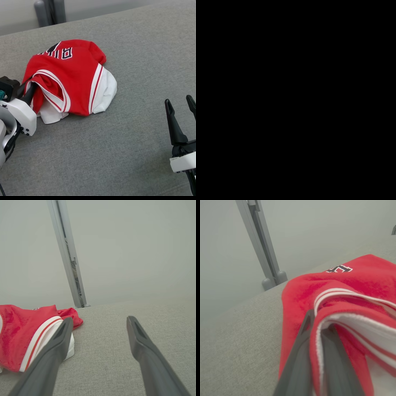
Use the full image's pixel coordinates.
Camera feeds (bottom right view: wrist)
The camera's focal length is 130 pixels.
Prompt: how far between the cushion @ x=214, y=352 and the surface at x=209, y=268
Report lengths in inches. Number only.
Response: 13.5

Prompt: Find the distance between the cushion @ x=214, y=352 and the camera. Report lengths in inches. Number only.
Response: 7.1

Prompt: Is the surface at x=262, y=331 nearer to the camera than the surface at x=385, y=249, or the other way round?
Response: surface at x=262, y=331

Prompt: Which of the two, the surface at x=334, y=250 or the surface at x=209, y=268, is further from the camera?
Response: surface at x=334, y=250

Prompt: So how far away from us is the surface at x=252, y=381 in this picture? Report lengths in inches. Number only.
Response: 5.7

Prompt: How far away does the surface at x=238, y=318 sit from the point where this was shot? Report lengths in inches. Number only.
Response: 8.8

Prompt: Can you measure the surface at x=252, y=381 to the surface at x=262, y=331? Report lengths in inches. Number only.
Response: 2.5

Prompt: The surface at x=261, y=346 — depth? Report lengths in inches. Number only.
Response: 6.9

